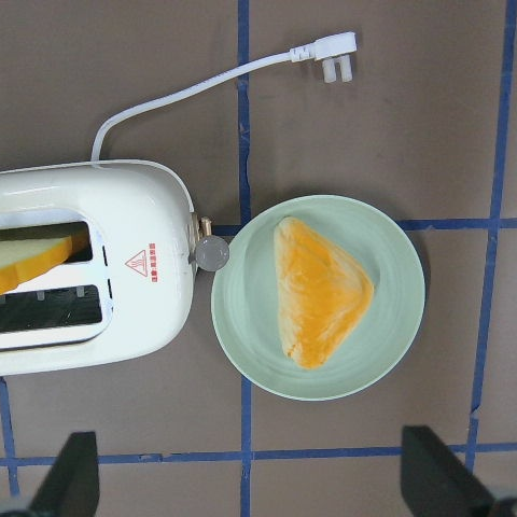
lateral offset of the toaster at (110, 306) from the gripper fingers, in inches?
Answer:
left by 3
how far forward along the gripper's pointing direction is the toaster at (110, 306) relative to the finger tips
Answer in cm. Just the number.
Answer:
17
